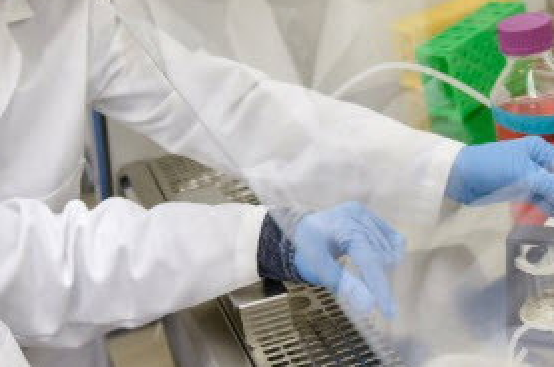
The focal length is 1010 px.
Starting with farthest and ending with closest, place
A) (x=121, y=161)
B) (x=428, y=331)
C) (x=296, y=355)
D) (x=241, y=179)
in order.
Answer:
(x=121, y=161) → (x=241, y=179) → (x=296, y=355) → (x=428, y=331)

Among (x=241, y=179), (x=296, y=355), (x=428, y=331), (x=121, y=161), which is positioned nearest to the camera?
(x=428, y=331)

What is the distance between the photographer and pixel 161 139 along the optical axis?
153 centimetres

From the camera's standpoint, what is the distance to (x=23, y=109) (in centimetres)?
150

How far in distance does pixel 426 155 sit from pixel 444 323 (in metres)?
0.25

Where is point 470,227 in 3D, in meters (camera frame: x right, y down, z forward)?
(0.20, 0.04, 1.02)

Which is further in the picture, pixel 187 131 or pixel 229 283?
pixel 187 131

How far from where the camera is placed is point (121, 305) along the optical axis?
1.26m

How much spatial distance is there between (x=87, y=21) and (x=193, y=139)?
25 centimetres

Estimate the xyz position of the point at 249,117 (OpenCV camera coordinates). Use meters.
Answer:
(-0.03, -0.08, 1.26)

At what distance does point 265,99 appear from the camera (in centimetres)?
122

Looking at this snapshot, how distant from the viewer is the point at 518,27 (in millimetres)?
1141

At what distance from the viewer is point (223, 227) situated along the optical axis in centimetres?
124

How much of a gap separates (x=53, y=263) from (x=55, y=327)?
0.27 feet

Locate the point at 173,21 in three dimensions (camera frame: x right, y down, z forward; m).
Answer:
(-0.14, -0.22, 1.36)

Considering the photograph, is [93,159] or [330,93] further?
[93,159]

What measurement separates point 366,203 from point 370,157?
6 cm

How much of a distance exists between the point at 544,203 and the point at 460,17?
0.32m

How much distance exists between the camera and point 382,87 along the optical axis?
46.8 inches

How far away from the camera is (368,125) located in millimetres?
1135

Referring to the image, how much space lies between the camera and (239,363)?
1.14 m

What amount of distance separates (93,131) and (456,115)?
1.02m

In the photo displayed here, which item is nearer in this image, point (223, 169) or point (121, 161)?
point (223, 169)
